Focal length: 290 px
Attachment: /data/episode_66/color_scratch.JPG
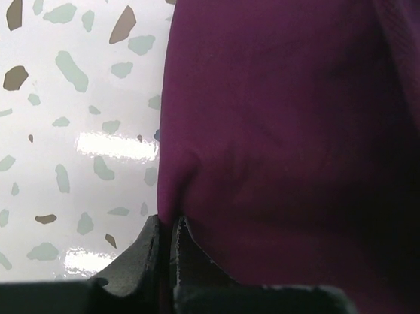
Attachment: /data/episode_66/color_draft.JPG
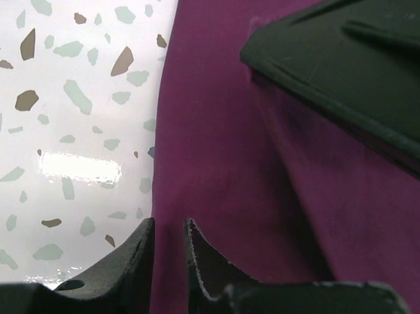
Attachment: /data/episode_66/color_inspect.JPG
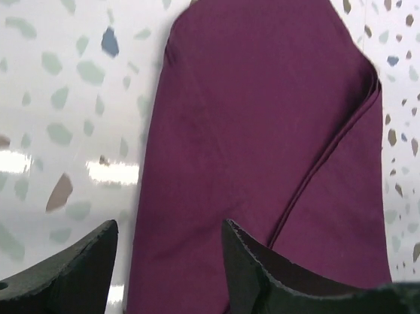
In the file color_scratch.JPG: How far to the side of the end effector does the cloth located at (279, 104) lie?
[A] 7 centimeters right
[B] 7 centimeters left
A
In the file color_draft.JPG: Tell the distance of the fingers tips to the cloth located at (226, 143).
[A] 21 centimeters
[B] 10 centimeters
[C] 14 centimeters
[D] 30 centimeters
B
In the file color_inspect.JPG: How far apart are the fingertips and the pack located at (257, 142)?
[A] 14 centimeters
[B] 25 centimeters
A
